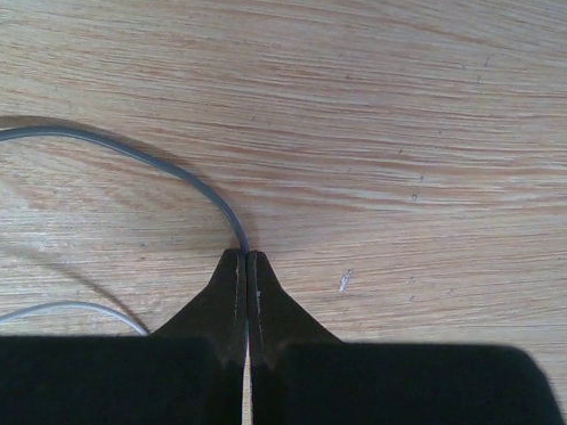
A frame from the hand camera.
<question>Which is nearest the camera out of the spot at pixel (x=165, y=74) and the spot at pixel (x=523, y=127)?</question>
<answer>spot at pixel (x=165, y=74)</answer>
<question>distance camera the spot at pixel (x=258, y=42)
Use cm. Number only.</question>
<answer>12.4</answer>
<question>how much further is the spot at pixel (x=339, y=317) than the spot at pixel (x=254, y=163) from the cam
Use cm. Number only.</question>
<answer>3.8</answer>
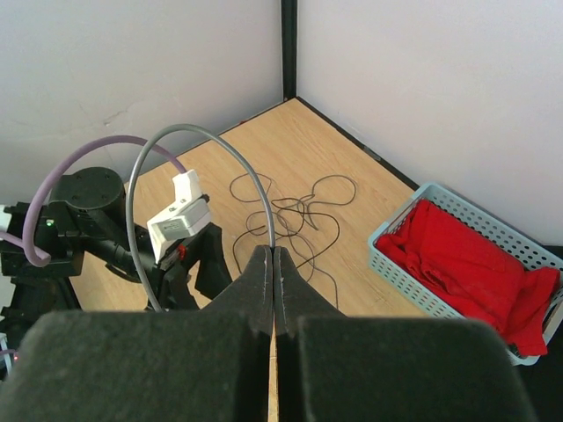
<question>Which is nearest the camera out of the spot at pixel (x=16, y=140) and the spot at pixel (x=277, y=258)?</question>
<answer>spot at pixel (x=277, y=258)</answer>
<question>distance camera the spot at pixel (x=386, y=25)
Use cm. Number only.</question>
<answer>64.8</answer>
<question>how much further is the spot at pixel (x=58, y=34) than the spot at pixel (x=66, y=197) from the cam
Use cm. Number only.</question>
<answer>25.7</answer>
